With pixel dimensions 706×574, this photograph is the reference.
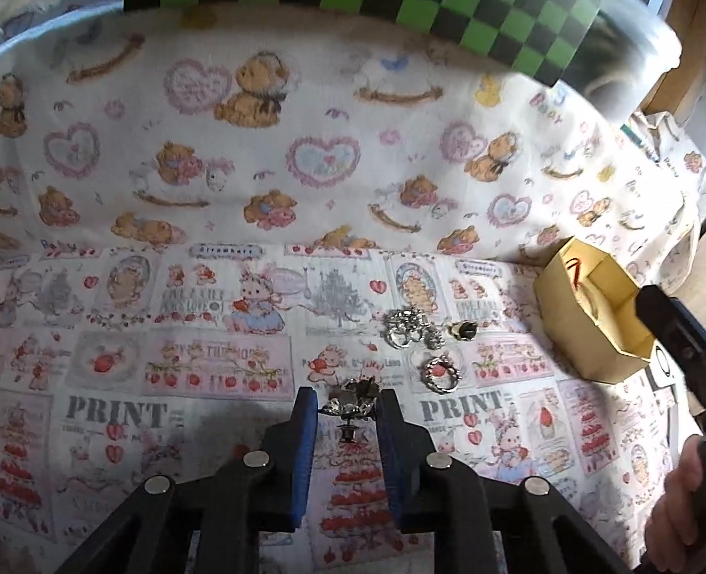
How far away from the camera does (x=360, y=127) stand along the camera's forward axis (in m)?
0.143

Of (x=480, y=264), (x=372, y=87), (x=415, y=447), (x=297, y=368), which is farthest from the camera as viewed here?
(x=480, y=264)

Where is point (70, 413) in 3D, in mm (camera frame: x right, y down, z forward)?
(-131, 55, 100)

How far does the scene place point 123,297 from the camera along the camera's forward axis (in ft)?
0.480

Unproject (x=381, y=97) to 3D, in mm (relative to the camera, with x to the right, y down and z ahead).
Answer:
(13, -86, 131)

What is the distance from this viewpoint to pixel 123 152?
0.390 ft

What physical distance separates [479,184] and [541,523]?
18.0cm

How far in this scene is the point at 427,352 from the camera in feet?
0.585

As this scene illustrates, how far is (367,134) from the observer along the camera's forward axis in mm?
147

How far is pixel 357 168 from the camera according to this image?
16.3cm

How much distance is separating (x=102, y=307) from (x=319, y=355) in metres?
0.123

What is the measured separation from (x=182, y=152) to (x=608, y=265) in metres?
0.350

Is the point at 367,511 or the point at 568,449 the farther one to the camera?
the point at 568,449

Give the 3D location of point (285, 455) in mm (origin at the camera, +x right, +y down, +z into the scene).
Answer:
(-18, 45, 78)

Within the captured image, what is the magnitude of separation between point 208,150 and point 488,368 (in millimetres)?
192

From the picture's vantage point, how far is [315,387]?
0.486 feet

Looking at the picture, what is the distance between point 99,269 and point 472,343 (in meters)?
0.231

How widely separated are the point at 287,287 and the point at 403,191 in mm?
86

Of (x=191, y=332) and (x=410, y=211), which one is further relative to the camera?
(x=410, y=211)

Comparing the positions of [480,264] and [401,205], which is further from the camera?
[480,264]

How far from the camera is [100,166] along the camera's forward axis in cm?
11.9

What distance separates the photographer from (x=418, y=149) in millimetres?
158

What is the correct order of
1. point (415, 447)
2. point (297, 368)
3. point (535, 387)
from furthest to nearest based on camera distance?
1. point (535, 387)
2. point (297, 368)
3. point (415, 447)
